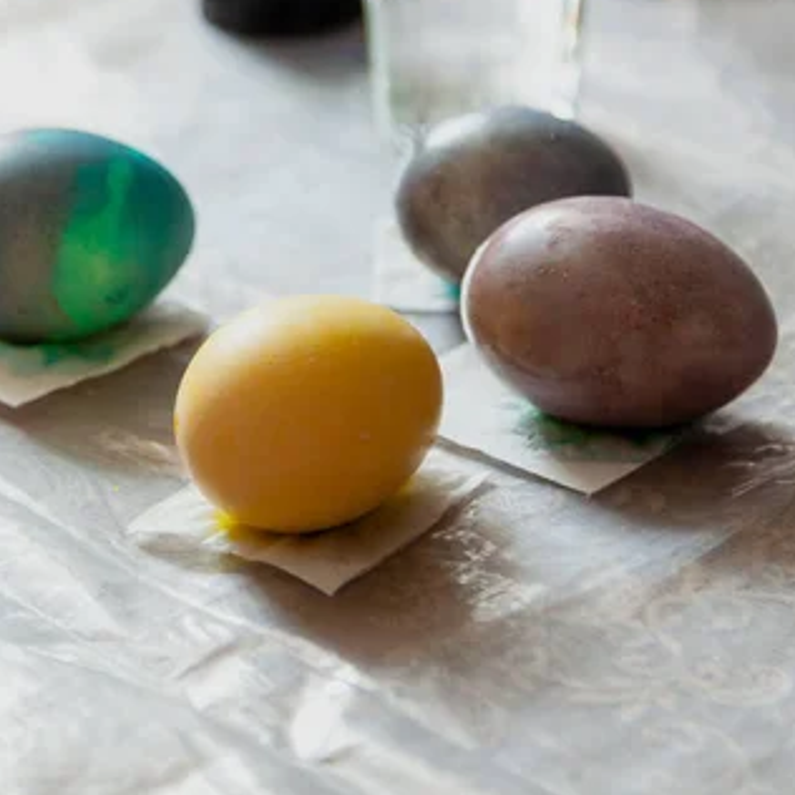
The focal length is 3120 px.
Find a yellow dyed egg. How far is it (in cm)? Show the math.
Position in the image: (308, 411)
Edges: (184, 459), (436, 363)
Size in the image = sqrt((436 - 184)^2 + (459 - 363)^2) = 270 px
Actual size ≈ 5.0 cm
Depth = focal length * actual size / size in the image = 3120 * 5.0 / 270 = 57.8 cm
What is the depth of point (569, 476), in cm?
61.6
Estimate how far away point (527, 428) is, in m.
0.63
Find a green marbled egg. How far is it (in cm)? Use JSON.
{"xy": [51, 235], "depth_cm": 64.2}
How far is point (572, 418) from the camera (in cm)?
62.4
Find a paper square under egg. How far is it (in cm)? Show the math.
Position in the image: (320, 547)
Edges: (142, 547), (481, 486)
Size in the image = sqrt((481 - 142)^2 + (547 - 486)^2) = 344 px
Actual size ≈ 6.7 cm
Depth = focal length * actual size / size in the image = 3120 * 6.7 / 344 = 60.8 cm
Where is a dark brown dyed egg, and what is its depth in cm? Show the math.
Position in the image: (617, 313)
Edges: (464, 283), (773, 345)
Size in the image = sqrt((773 - 464)^2 + (345 - 283)^2) = 315 px
Actual size ≈ 6.1 cm
Depth = focal length * actual size / size in the image = 3120 * 6.1 / 315 = 60.4 cm
